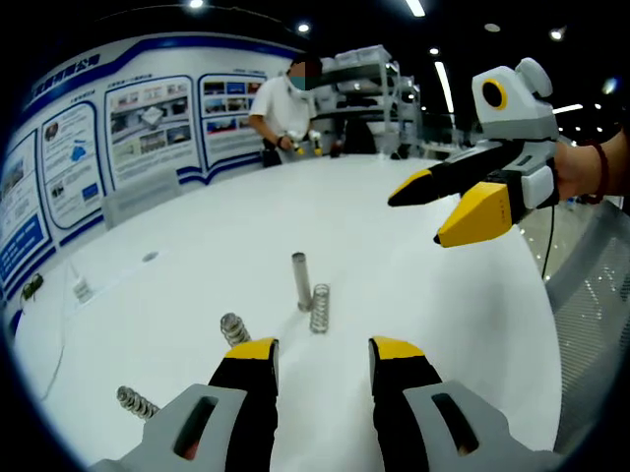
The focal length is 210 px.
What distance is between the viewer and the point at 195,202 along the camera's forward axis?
2.158 feet

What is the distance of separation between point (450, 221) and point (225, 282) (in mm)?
241

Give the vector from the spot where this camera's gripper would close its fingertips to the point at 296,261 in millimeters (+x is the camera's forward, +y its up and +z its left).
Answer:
(52, 42, 22)

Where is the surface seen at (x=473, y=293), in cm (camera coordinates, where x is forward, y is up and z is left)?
(17.9, -5.8, -17.0)

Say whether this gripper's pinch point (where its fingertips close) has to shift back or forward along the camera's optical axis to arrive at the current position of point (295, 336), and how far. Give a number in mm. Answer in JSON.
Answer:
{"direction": "forward", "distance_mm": 49}

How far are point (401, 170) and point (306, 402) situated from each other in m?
0.939

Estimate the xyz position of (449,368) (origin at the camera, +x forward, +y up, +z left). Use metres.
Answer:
(0.115, -0.098, -0.099)

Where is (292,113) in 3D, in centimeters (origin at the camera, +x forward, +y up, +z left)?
(125.5, 89.1, 18.7)

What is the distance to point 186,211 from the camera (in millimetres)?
549

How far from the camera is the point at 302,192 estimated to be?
0.588m

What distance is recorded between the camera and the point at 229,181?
0.956m

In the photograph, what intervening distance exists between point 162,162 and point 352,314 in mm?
2158

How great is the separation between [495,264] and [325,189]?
18.96 inches

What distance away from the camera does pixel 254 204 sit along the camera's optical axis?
1.718 ft

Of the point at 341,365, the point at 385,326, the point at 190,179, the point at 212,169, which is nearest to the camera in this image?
the point at 341,365

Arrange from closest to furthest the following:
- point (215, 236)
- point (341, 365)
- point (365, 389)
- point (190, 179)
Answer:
point (365, 389), point (341, 365), point (215, 236), point (190, 179)

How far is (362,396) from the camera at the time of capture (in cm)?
11.1

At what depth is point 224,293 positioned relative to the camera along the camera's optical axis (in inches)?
8.58

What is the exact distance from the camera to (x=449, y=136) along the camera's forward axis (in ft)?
13.558

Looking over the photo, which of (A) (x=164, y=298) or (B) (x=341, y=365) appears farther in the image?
(A) (x=164, y=298)

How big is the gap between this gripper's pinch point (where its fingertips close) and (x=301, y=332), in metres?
0.059

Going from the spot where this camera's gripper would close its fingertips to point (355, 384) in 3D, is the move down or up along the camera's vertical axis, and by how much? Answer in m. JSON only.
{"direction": "down", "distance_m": 0.043}

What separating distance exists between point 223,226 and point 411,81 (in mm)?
3685

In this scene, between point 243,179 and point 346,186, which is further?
point 243,179

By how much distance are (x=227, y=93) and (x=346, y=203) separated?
230.3 cm

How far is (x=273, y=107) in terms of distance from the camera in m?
1.176

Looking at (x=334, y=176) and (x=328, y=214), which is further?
(x=334, y=176)
